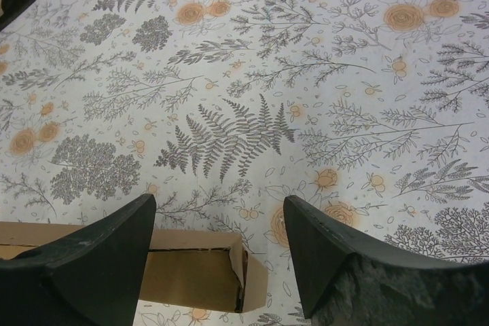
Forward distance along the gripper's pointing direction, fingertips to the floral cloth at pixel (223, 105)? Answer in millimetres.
190 mm

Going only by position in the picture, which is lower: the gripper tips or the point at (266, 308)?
the point at (266, 308)

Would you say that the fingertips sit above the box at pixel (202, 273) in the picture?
yes

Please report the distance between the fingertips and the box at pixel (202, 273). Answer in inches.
1.5 in

